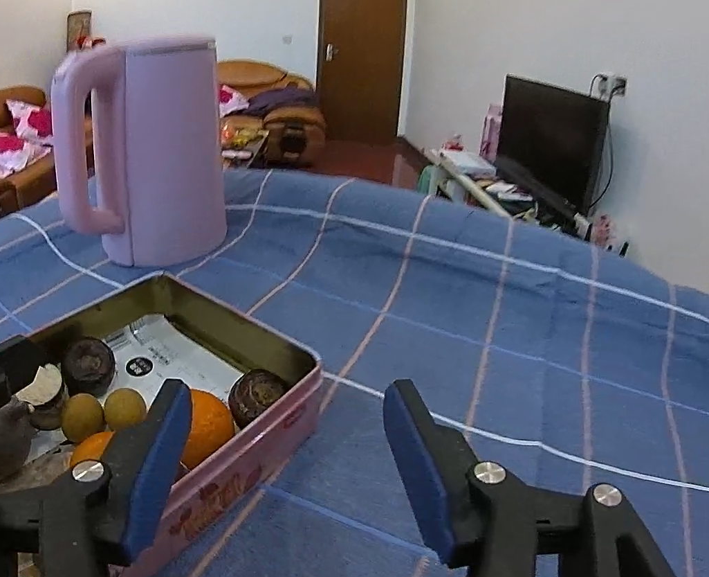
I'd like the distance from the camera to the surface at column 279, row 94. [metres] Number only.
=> 3.229
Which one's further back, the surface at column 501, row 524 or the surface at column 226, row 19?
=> surface at column 226, row 19
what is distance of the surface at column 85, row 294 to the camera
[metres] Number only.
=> 0.319
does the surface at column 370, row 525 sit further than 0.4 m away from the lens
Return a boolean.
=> False
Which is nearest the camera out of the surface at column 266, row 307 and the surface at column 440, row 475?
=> surface at column 440, row 475
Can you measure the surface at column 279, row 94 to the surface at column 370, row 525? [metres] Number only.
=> 3.544
